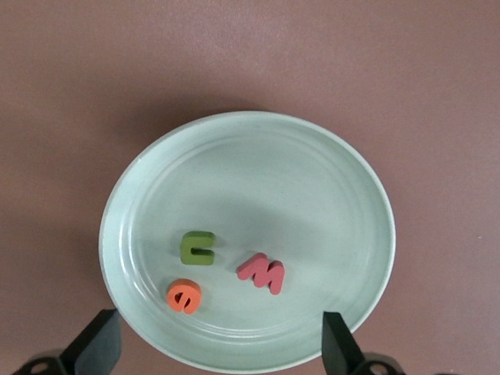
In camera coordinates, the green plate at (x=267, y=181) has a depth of 23.8 centimeters.
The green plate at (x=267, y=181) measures 19.4 centimeters across.
